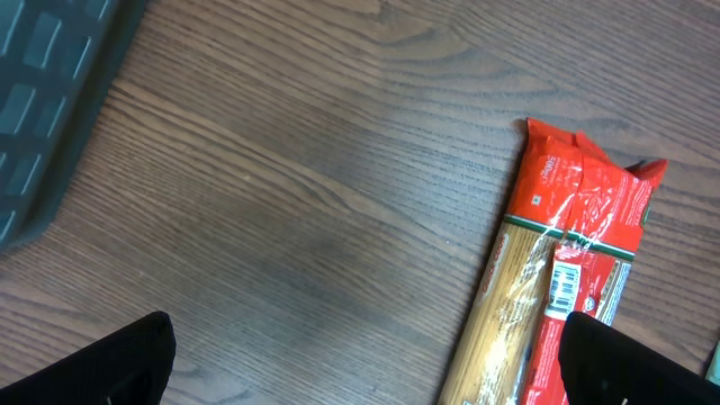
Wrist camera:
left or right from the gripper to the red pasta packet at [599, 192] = right
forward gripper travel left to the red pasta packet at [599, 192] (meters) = 0.125
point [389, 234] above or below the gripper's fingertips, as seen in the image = above
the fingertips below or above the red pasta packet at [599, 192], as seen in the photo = below
